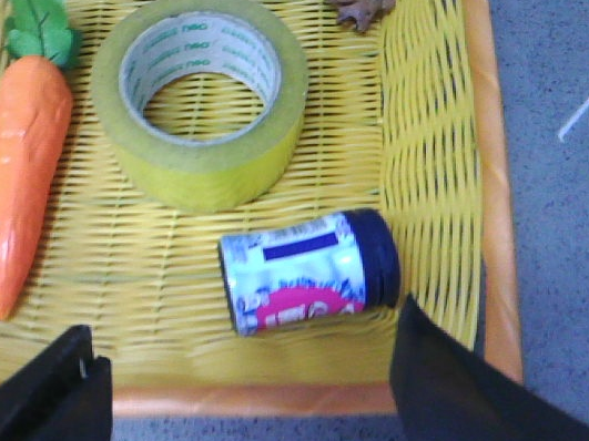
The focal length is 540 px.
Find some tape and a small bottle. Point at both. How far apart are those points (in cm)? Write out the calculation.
Tape: pixel (184, 34), depth ~ 30.7 cm
Small bottle: pixel (332, 265), depth ~ 24.2 cm
Gap across the image ~ 14.2 cm
Depth gap = 30.7 - 24.2 = 6.5 cm
Straight-line distance = sqrt(gap across the image**2 + depth gap**2) = sqrt(14.2**2 + 6.5**2) = 15.6 cm
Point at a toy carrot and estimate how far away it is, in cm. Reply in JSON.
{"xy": [33, 96], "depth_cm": 29.8}
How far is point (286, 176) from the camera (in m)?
0.314
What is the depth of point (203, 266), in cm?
29.4
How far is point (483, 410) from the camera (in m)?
0.078
